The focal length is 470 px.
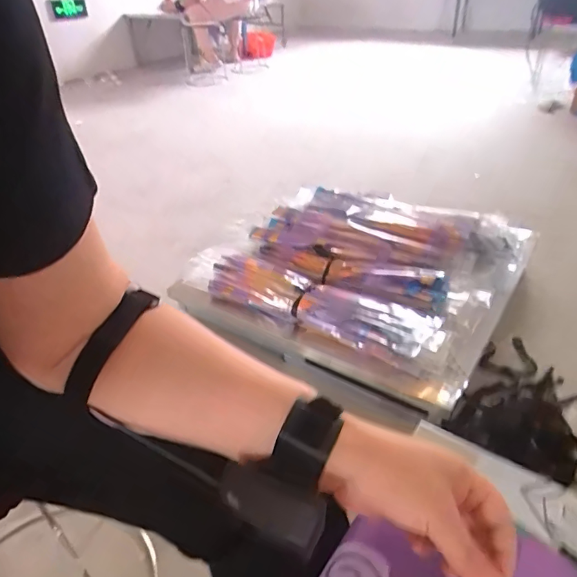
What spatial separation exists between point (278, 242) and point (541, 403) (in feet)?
2.357

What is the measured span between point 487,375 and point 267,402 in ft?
2.985

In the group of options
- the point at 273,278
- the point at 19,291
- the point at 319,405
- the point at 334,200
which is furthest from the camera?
the point at 334,200

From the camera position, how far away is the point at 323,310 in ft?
3.457

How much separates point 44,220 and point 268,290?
81.7cm

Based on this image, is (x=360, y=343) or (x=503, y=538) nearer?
(x=503, y=538)

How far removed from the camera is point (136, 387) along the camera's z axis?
0.330 metres

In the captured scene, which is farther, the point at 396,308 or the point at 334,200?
the point at 334,200

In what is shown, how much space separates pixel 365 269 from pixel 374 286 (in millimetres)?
52

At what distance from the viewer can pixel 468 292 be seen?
1.040 metres

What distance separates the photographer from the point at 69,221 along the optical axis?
0.306 metres

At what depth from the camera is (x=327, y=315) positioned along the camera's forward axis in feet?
3.404

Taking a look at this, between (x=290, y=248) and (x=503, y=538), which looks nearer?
(x=503, y=538)

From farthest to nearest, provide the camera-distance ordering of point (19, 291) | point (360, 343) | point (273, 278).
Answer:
point (273, 278), point (360, 343), point (19, 291)

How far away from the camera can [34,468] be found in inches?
17.95

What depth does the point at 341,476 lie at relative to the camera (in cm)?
30.3

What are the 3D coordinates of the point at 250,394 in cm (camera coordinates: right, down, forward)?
(-2.6, 7.2, 31.9)

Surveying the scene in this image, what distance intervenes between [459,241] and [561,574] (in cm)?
88.7

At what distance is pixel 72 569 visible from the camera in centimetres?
77.5

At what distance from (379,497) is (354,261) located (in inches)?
36.50

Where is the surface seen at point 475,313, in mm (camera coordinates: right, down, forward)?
(412, 55, 1034)

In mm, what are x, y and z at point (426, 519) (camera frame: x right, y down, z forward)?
(85, 142, 288)

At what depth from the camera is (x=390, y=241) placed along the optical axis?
1.197 m
